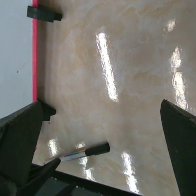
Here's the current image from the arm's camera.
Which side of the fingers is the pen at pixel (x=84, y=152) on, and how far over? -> Roughly 3.1 cm to the left.
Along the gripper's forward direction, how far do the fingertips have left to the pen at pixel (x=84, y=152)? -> 2.4 cm or so.
